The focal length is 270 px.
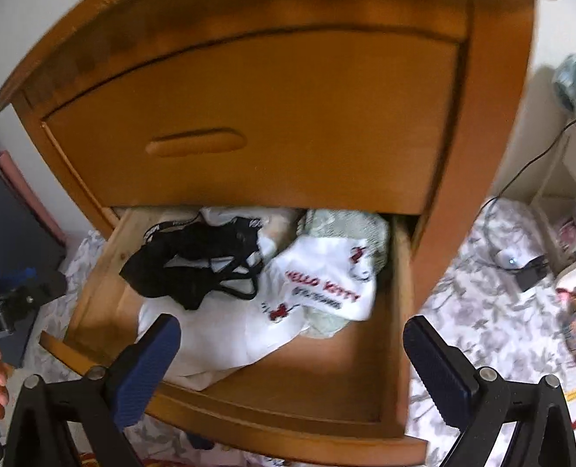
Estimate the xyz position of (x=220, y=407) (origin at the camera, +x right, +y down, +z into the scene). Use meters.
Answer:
(-0.050, 0.128, 0.166)

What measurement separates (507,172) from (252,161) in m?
0.648

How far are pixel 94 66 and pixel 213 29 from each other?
107mm

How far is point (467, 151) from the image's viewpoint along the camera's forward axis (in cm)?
14.9

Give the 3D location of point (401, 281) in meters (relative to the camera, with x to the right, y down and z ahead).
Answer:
(0.098, 0.041, 0.218)

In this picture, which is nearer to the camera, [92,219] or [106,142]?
[106,142]

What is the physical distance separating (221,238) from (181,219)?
0.072 metres

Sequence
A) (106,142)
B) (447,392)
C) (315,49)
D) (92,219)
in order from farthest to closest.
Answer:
(92,219)
(106,142)
(315,49)
(447,392)

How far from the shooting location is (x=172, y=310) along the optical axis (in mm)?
249

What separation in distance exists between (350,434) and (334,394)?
8.5 centimetres

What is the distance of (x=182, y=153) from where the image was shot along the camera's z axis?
20.7 centimetres

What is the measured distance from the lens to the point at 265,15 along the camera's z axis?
11.3 centimetres

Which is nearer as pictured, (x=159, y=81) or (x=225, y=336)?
(x=159, y=81)

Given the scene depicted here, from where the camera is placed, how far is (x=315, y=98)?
0.154m

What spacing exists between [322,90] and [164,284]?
23.5cm

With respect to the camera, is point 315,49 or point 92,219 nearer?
point 315,49

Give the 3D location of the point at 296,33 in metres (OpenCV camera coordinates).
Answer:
(0.005, -0.112, 0.121)

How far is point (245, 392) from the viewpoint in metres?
0.229

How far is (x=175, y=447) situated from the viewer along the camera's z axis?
306mm

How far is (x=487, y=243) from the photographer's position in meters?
0.470

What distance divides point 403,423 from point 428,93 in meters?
0.216

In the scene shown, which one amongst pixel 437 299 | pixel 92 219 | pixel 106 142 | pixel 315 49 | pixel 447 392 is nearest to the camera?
pixel 447 392

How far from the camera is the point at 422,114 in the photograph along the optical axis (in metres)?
0.144
